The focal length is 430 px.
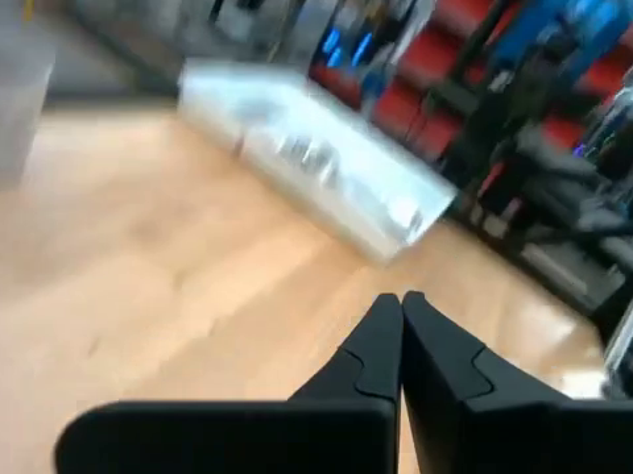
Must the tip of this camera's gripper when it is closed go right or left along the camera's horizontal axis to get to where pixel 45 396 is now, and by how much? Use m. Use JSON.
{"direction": "left", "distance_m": 0.166}

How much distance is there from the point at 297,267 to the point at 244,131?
0.22 meters

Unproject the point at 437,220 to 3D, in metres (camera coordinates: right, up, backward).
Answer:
(0.205, 0.028, -0.711)

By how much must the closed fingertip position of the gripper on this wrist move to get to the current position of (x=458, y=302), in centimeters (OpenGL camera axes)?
(15.9, -6.2, -41.5)

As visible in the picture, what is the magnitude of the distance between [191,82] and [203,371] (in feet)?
1.40

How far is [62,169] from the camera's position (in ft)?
1.26

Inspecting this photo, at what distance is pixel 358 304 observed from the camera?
0.42 m

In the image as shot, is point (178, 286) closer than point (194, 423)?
No

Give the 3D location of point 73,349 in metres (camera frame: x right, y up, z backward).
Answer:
(-0.145, -0.068, -0.268)

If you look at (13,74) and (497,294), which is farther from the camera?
(497,294)

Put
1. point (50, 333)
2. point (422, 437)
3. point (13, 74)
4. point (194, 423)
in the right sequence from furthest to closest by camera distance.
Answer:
point (13, 74) → point (50, 333) → point (422, 437) → point (194, 423)

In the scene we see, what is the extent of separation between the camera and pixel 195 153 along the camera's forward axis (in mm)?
502

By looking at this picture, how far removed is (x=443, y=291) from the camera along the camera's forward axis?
0.53 meters

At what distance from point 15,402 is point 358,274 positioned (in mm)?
311

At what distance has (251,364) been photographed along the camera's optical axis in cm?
31.5

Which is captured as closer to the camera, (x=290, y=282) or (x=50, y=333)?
(x=50, y=333)

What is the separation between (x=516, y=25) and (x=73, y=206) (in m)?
1.21

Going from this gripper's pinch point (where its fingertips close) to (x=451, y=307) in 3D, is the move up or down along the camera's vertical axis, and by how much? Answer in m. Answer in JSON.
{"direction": "down", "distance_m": 0.065}

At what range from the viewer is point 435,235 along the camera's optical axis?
0.66 metres

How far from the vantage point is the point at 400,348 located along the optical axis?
77mm

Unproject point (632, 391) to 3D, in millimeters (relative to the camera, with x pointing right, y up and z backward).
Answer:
(566, -278, -709)

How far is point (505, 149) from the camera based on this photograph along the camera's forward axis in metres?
0.69

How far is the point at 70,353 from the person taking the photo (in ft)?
0.87

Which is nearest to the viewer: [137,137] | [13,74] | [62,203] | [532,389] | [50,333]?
[532,389]

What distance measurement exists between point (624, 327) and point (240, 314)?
0.65 metres

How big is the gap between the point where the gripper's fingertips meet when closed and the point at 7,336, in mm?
250

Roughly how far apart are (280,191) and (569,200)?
2.962 ft
